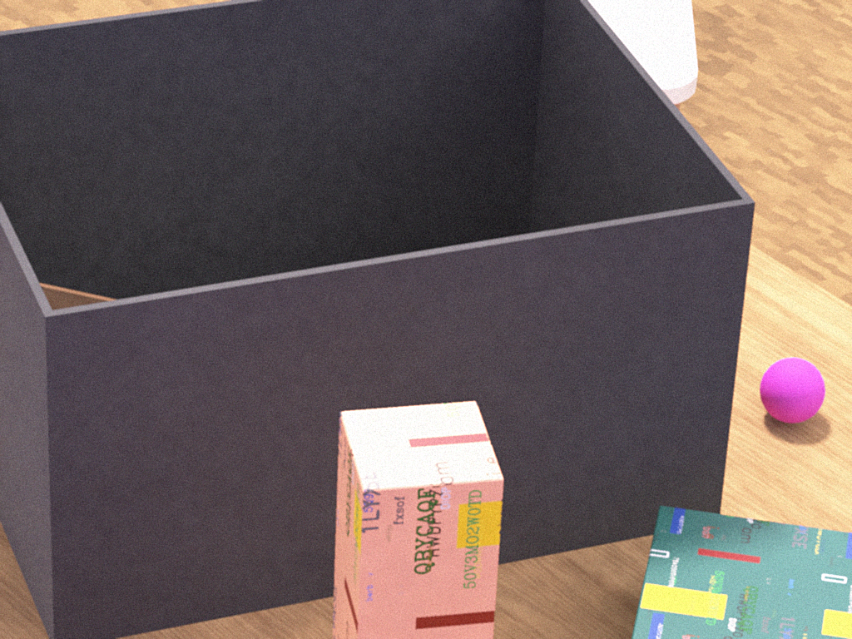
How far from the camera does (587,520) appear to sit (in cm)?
191.1

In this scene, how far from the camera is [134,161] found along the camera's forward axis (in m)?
2.03

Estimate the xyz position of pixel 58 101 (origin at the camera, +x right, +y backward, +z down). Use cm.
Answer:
(-21.9, -198.5, -13.0)

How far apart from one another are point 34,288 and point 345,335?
0.17 metres

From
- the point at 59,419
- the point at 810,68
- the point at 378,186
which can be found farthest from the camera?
the point at 810,68

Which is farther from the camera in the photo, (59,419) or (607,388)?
(607,388)

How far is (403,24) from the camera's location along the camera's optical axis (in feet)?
6.70

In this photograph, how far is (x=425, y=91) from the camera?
6.803 ft

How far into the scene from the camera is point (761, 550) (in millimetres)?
1828

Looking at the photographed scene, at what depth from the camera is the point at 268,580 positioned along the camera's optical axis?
185.2 centimetres

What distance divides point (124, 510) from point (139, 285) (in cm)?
31.4

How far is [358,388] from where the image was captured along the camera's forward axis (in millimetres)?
1800

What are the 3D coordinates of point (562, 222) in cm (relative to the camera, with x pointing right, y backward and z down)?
(8.6, -210.1, -6.1)

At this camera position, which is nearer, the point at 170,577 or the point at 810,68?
the point at 170,577

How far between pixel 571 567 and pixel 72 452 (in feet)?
1.04

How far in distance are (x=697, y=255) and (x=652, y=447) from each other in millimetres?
128

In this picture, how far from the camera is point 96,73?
1984 millimetres
